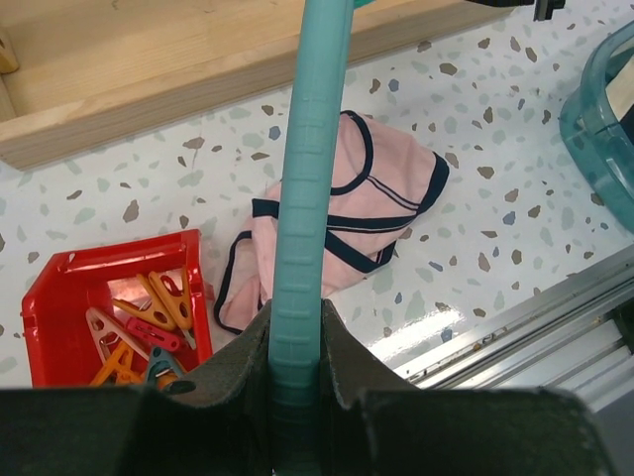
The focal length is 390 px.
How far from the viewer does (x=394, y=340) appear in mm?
375

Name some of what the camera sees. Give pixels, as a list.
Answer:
- teal plastic hanger [312,149]

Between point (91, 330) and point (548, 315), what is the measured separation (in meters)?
0.439

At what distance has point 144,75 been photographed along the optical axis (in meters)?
0.381

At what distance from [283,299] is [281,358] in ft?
0.046

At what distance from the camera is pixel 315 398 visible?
9.1 cm

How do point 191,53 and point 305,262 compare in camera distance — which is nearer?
point 305,262

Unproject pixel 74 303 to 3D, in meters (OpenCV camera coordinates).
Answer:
(-0.202, 0.051, 0.311)

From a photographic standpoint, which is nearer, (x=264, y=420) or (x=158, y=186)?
(x=264, y=420)

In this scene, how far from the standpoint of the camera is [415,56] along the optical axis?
0.437 m

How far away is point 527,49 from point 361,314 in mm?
379

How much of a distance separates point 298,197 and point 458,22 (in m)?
0.450

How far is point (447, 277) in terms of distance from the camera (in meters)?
0.394

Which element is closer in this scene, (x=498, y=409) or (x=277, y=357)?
(x=498, y=409)

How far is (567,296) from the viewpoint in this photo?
1.344ft

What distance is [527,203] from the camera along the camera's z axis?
1.389 ft

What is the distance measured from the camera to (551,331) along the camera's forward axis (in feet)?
1.310

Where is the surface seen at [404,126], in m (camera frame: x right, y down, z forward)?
(0.088, -0.125, 0.419)
